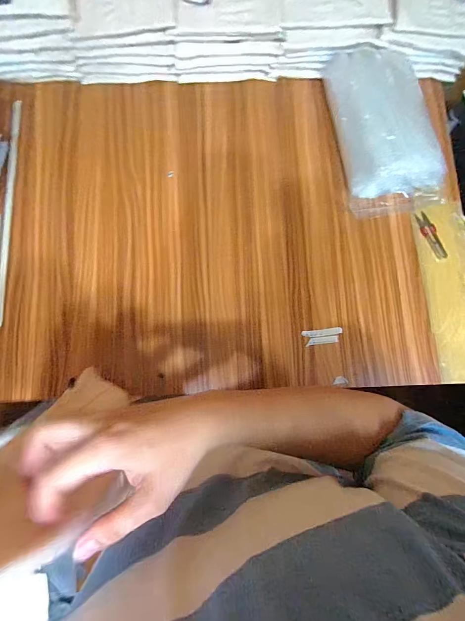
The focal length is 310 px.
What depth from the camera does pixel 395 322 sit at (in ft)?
1.941

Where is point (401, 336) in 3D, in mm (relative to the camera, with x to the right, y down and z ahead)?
(326, 50, 587)

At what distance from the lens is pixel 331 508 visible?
0.759 ft

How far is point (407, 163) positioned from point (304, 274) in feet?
0.873

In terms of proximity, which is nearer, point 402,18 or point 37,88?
point 402,18

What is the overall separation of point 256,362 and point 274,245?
233 mm

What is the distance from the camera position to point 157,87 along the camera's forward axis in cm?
66.7

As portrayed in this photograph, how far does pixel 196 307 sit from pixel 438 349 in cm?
46.9

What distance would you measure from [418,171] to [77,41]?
69.3 cm

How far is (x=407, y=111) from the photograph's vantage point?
0.562m

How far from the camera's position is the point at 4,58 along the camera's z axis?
23.75 inches

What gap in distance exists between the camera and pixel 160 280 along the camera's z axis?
60.2 centimetres

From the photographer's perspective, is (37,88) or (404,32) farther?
(37,88)

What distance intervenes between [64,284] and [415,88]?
30.41 inches

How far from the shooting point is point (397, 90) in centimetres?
56.8

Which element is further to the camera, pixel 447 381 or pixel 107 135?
pixel 107 135

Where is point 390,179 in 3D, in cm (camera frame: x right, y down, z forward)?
(29.4, -24.5, 57.1)

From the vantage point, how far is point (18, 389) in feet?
1.842

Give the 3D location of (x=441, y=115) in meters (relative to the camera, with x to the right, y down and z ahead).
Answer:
(0.454, -0.423, 0.664)

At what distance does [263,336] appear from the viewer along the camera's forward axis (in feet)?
1.915

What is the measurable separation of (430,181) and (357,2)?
348 millimetres
